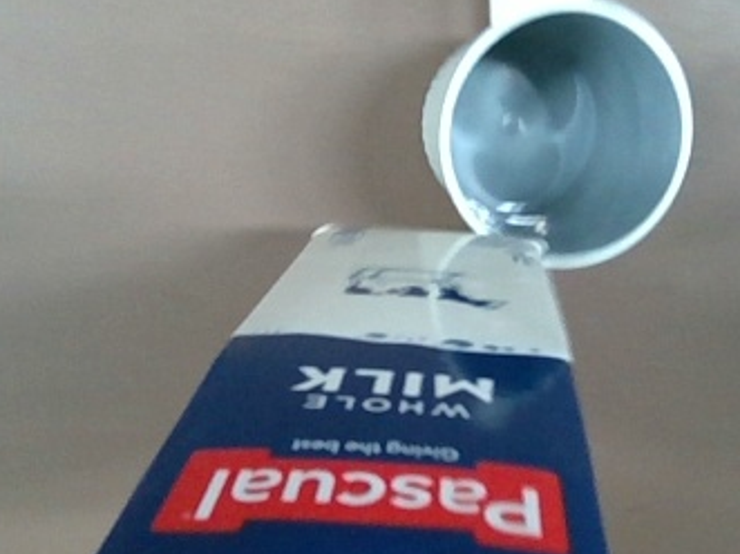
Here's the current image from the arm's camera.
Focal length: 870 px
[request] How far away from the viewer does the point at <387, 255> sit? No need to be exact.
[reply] It's roughly 238 millimetres from the lens.
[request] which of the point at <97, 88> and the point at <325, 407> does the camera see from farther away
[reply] The more distant is the point at <97, 88>.
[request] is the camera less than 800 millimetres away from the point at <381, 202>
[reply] Yes
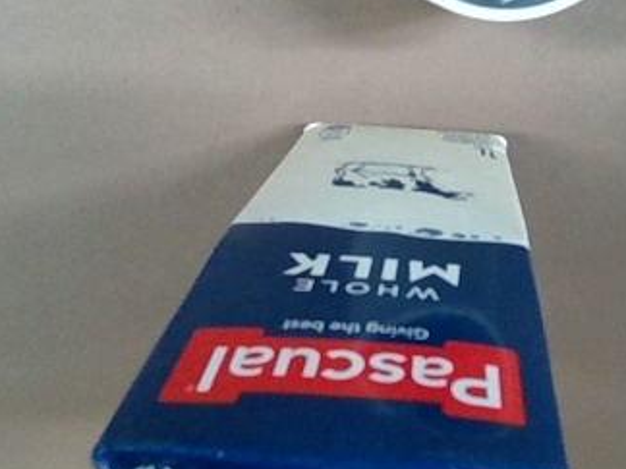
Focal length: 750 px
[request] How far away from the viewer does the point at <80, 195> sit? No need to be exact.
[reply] It's roughly 313 millimetres from the lens.
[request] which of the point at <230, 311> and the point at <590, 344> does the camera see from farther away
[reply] The more distant is the point at <590, 344>.
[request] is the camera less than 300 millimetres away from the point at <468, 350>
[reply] Yes
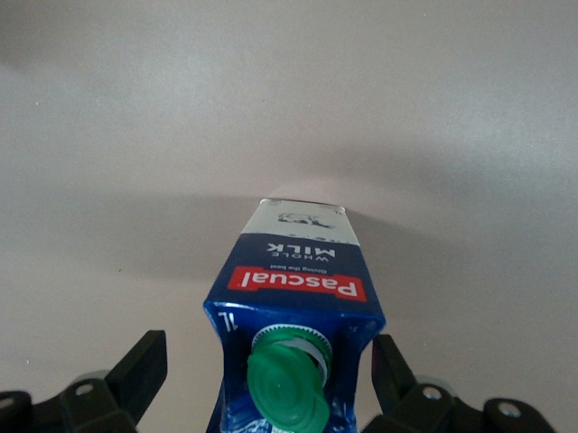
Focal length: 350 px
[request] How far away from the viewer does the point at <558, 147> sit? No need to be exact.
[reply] It's roughly 296 millimetres from the lens.
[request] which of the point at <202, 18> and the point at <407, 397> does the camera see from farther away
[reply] The more distant is the point at <202, 18>.
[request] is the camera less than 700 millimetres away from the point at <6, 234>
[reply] Yes
